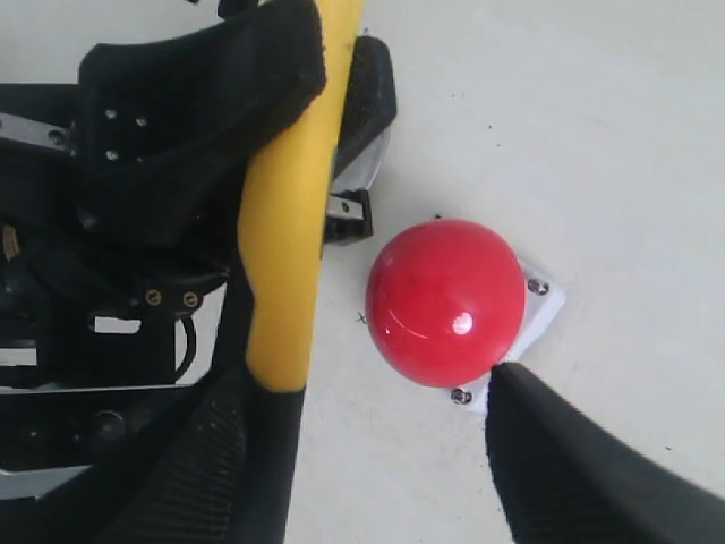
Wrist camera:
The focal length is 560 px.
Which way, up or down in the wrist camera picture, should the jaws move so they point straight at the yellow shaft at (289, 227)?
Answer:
up
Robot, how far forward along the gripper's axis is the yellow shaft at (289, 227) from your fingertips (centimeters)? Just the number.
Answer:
1.1
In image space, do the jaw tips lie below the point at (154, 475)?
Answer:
no
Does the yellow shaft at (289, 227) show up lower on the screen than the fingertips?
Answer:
no
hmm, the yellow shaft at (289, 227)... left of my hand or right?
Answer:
left
